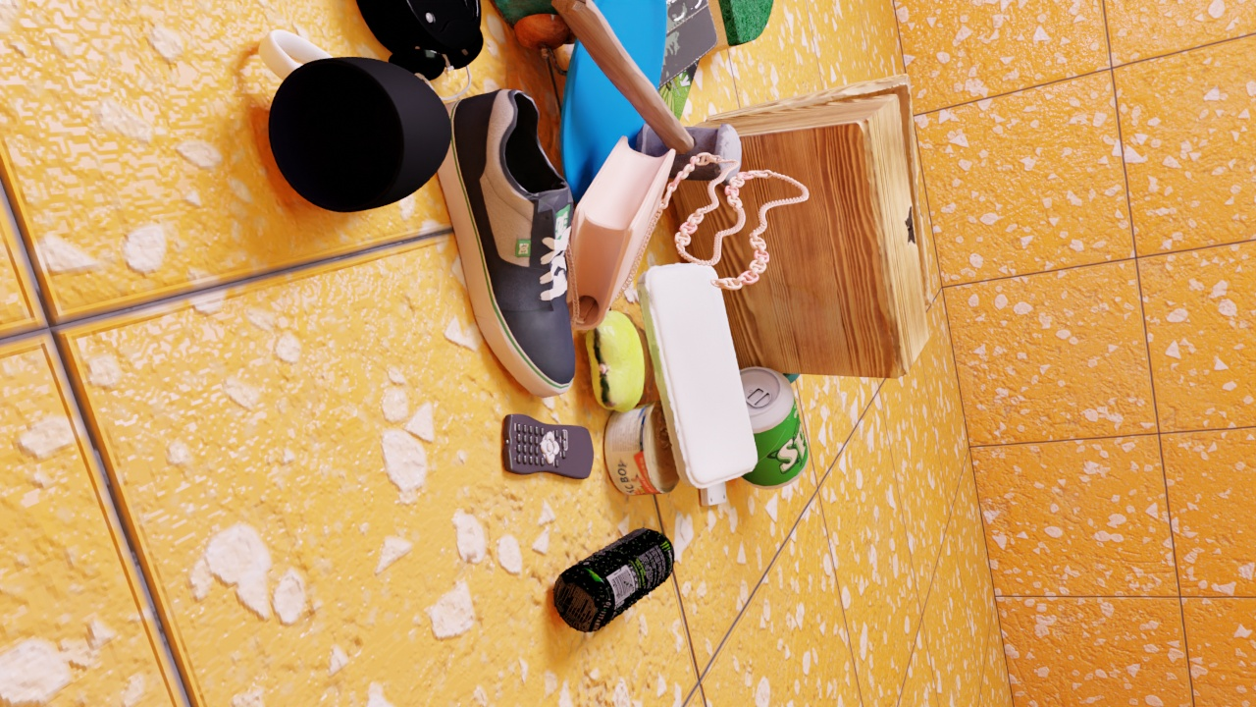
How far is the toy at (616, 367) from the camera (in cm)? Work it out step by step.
Opposite edges: (609, 310), (627, 411)
Physical size ~ 9.2 cm
Size in pixels = sqrt((627 - 609)**2 + (411 - 310)**2) = 103 px
Focal length ~ 900 px
Depth = focal length * physical size / size in pixels = 900 * 9.2 / 103 = 80.4 cm
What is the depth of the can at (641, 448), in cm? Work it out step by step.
Opposite edges: (637, 406), (659, 494)
Physical size ~ 8.3 cm
Size in pixels = sqrt((659 - 637)**2 + (494 - 406)**2) = 91 px
Depth = focal length * physical size / size in pixels = 900 * 8.3 / 91 = 82.1 cm
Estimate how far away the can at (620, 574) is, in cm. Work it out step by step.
Opposite edges: (558, 614), (672, 545)
Physical size ~ 11.1 cm
Size in pixels = sqrt((672 - 558)**2 + (614 - 545)**2) = 133 px
Depth = focal length * physical size / size in pixels = 900 * 11.1 / 133 = 75.1 cm
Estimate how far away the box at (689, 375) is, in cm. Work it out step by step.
Opposite edges: (672, 264), (722, 483)
Physical size ~ 21.7 cm
Size in pixels = sqrt((722 - 672)**2 + (483 - 264)**2) = 225 px
Depth = focal length * physical size / size in pixels = 900 * 21.7 / 225 = 86.8 cm
